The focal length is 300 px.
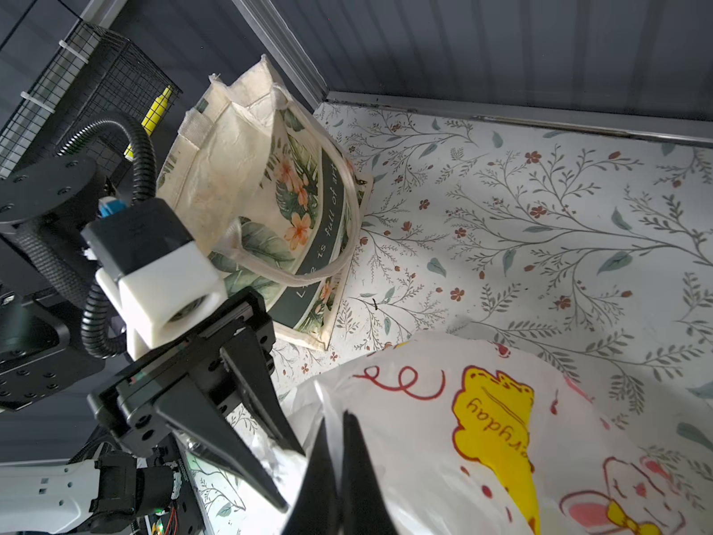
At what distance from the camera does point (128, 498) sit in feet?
1.384

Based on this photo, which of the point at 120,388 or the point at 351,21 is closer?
the point at 120,388

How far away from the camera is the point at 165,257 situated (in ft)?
0.353

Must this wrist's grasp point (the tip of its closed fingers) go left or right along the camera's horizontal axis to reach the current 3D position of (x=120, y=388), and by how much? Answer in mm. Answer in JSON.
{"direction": "left", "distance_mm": 115}

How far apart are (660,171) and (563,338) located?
192mm

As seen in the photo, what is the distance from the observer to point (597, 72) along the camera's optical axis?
35.7 cm

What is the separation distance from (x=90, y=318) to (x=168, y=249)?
3.97 inches

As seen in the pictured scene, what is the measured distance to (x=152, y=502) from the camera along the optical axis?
18.20 inches

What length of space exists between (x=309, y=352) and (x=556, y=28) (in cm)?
49.5

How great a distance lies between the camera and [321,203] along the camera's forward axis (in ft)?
1.210

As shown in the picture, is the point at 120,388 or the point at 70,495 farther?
the point at 70,495

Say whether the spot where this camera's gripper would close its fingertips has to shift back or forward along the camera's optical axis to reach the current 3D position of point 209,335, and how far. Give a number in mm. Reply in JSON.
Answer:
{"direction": "forward", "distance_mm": 80}

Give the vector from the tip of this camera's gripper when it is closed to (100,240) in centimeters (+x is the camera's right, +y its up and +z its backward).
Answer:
(-8.2, 5.7, -0.3)

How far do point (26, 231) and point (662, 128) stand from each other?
55.3 cm

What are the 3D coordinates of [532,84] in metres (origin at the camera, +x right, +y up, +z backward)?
(0.238, 0.234, -0.416)

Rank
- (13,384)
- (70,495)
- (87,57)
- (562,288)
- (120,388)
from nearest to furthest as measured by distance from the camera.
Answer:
1. (120,388)
2. (13,384)
3. (562,288)
4. (70,495)
5. (87,57)

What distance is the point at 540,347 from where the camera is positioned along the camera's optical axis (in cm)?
32.5

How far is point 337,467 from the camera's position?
77mm

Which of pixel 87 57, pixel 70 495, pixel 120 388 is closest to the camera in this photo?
pixel 120 388

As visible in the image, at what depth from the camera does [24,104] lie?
41.2cm

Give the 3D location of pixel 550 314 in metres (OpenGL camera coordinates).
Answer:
(0.205, -0.046, -0.331)

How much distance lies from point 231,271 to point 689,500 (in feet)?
1.342

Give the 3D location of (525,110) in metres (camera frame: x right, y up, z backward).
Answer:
(0.238, 0.210, -0.434)

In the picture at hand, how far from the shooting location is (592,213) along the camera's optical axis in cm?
34.4

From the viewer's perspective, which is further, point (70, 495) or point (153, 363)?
point (70, 495)

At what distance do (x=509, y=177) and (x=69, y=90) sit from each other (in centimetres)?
66.9

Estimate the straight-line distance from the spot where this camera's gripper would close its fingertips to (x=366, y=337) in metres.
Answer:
0.337
